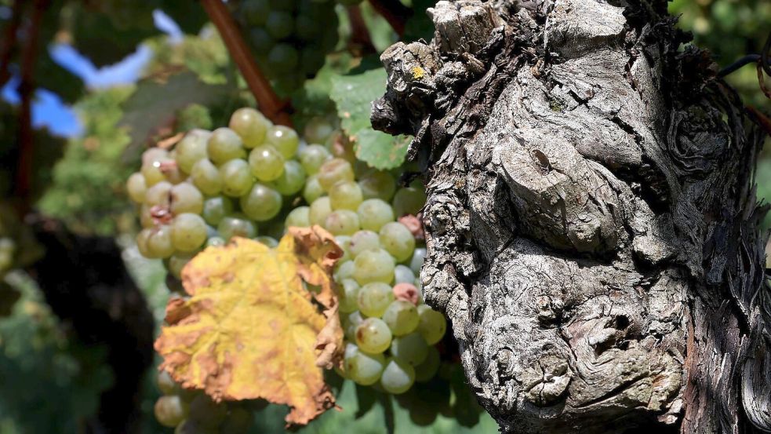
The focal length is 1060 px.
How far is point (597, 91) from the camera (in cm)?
29.8
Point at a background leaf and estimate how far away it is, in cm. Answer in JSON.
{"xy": [358, 118], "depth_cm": 38.3}
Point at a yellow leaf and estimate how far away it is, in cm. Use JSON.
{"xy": [259, 323], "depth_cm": 36.5}
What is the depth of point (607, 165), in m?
0.29
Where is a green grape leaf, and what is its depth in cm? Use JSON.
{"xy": [165, 105], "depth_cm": 46.5}
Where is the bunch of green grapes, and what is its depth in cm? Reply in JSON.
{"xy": [298, 195], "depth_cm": 41.0}
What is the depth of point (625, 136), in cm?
29.0
